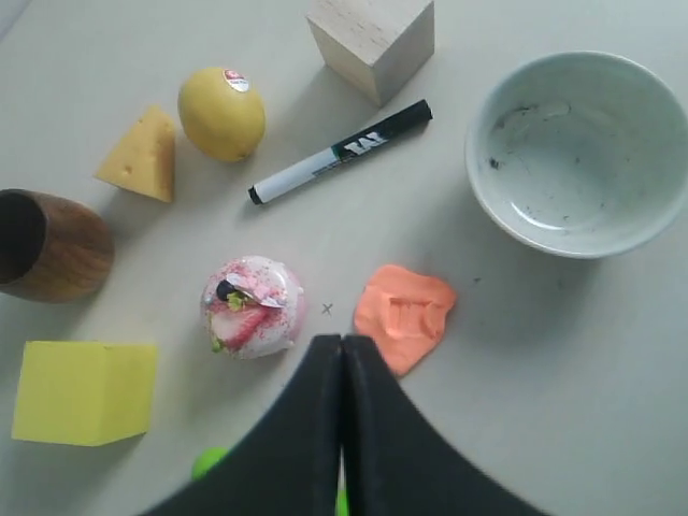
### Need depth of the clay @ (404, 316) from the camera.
14.1 in

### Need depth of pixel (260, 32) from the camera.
17.2 in

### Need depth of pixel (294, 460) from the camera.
2.7 in

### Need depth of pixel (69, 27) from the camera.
18.7 in

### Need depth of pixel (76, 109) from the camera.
17.9 in

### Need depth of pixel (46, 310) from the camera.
16.6 in

